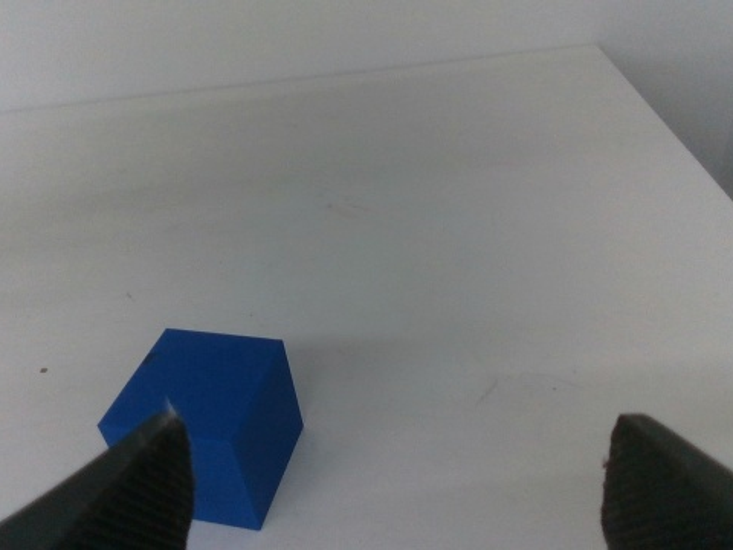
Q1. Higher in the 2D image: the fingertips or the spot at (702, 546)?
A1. The fingertips are higher in the 2D image.

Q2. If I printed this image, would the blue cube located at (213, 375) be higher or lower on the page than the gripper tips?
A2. In the image, the blue cube located at (213, 375) appears higher than the gripper tips.

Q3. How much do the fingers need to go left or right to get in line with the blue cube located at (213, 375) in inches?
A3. 2.3 in to the left, roughly.

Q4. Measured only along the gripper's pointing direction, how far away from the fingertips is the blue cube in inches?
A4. Close to 4.6 in.

